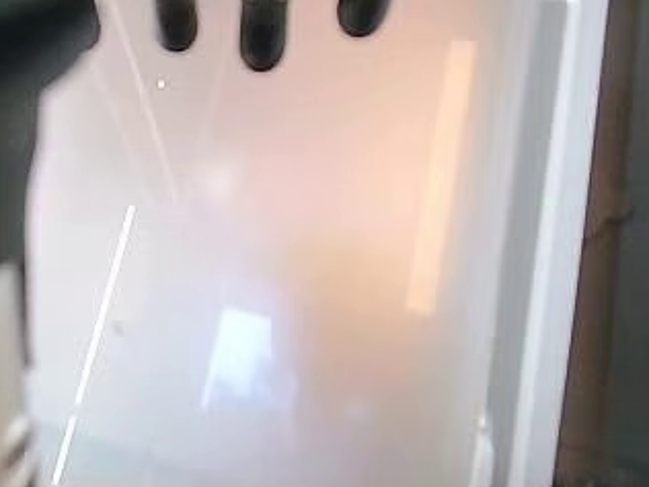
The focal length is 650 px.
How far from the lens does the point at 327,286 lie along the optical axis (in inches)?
16.61

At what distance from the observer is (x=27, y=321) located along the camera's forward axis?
0.258 feet

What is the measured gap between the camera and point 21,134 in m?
0.060

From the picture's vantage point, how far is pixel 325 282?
423mm
